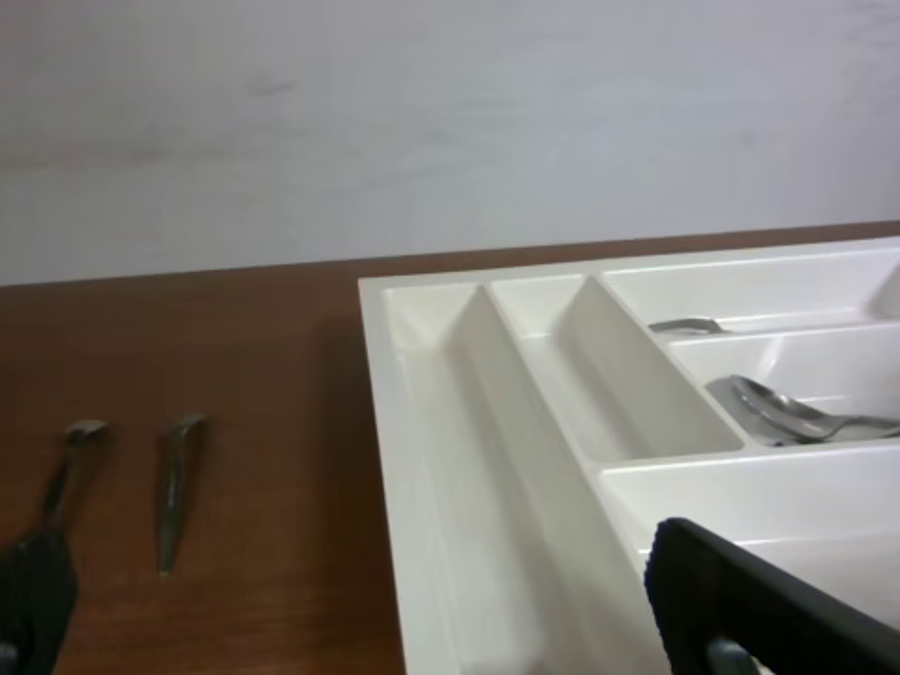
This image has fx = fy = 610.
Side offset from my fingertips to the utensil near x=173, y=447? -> 0.120 m left
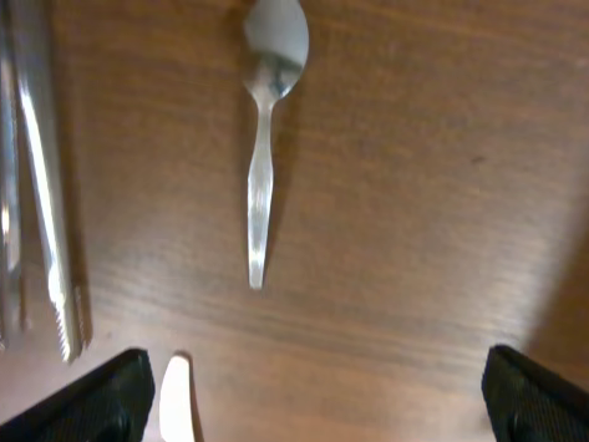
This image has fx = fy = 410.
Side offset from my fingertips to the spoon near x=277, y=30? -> 0.017 m left
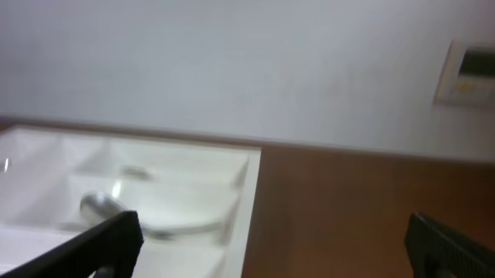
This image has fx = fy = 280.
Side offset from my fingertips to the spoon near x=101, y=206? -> 0.232 m left
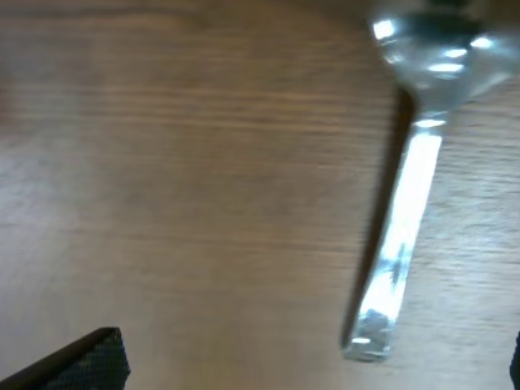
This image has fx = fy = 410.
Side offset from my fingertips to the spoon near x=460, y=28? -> 0.035 m right
